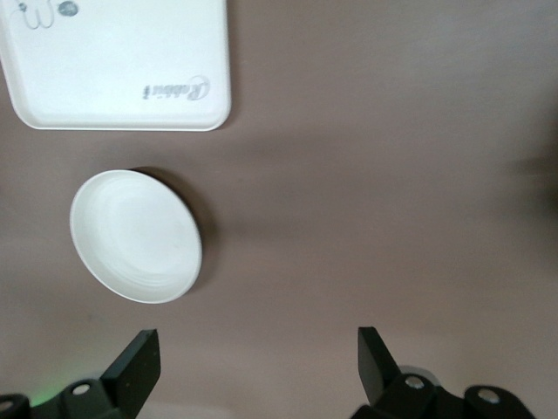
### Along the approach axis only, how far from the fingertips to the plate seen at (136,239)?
approximately 0.32 m

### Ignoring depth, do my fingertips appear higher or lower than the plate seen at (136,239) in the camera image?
lower

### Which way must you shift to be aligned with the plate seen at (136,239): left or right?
left

